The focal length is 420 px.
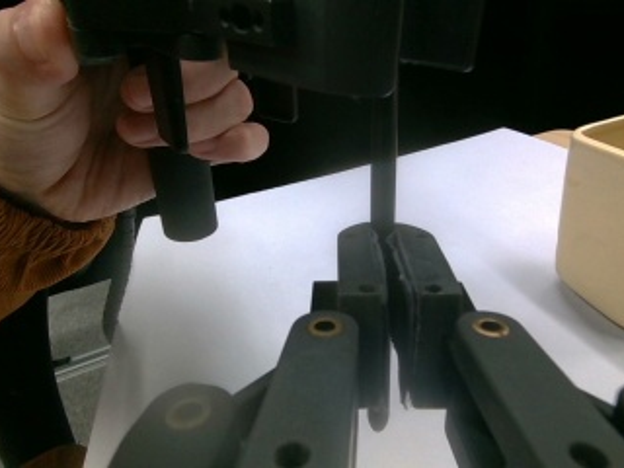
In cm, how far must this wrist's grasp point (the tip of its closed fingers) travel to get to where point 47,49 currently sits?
11.4

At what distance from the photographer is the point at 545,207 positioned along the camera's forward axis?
1.230ft

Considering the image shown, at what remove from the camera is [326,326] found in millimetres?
75

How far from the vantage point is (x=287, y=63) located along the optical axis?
0.280 ft

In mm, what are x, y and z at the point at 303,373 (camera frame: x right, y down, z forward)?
(-1, 20, 62)

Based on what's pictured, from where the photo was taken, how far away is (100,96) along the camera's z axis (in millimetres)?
190

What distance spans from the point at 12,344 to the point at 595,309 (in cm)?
44.7

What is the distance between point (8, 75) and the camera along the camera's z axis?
0.473ft

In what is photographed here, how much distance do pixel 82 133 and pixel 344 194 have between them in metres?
0.318

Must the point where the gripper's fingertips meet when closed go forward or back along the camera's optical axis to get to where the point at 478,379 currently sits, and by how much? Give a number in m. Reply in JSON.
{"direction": "back", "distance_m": 0.050}

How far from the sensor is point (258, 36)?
8.7 centimetres

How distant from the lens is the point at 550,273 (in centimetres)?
29.7

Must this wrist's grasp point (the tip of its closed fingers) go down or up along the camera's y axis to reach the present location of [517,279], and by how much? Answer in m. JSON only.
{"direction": "down", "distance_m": 0.025}

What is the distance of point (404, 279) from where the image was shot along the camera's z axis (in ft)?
0.284

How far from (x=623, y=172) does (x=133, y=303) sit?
0.364 metres

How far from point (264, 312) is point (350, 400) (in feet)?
0.898

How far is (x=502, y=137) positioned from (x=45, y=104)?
520 mm

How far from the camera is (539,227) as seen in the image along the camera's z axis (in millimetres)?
350

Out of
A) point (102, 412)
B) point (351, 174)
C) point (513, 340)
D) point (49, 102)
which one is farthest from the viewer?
point (351, 174)

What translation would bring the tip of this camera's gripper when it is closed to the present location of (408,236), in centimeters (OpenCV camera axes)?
(0.9, -0.8, 0.2)

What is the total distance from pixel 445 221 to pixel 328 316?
336 millimetres

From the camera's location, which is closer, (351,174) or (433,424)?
(433,424)

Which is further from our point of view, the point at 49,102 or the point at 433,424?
the point at 433,424

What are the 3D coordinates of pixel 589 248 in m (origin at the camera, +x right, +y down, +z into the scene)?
(0.168, 0.009, 0.243)

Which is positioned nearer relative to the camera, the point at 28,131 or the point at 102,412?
the point at 28,131

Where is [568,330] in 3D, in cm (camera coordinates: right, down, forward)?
(15.9, 6.0, 25.0)

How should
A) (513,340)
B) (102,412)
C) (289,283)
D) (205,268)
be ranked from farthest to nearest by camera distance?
(205,268), (289,283), (102,412), (513,340)
